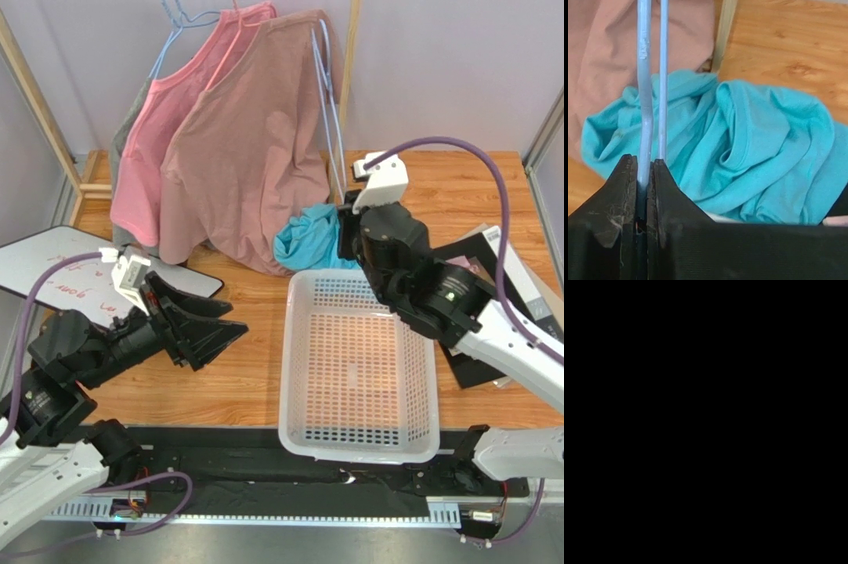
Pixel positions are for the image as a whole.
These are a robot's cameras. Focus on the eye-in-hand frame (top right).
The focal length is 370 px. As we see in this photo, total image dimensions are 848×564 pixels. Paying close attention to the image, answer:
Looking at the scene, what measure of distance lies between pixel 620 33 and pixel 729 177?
0.215m

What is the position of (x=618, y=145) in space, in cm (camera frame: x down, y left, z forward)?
(0.6, 9.5, 38.3)

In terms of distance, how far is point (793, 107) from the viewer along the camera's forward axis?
501mm

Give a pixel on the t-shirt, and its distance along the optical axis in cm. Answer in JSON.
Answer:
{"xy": [740, 145], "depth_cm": 44.3}

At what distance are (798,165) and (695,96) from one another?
0.153 meters

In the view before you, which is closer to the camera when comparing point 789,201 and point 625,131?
point 625,131

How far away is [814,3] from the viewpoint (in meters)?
0.654

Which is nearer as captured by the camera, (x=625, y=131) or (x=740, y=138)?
(x=625, y=131)

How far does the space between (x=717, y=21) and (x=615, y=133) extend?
0.322 m

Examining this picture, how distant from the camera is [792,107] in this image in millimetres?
501

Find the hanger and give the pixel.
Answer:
(645, 51)

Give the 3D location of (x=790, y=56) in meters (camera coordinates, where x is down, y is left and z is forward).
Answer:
(-0.132, -0.127, 0.603)

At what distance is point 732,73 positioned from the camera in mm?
580

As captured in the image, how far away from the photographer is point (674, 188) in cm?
10.9

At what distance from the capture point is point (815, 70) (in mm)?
594

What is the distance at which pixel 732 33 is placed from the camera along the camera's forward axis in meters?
0.614

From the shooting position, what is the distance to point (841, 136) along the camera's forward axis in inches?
20.76

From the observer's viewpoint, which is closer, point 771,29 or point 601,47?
point 601,47

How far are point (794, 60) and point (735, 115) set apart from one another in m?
0.210
